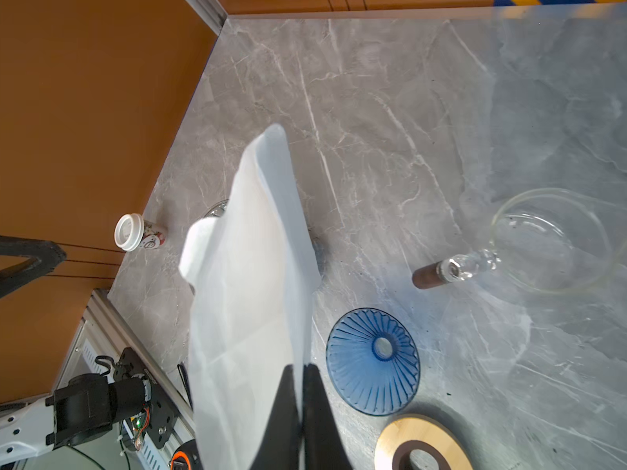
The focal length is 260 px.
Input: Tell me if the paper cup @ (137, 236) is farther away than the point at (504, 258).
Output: Yes.
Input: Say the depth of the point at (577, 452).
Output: 25.7 cm.
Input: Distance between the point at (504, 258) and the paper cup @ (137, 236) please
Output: About 59.4 cm apart.
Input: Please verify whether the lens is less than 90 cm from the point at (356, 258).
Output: Yes.
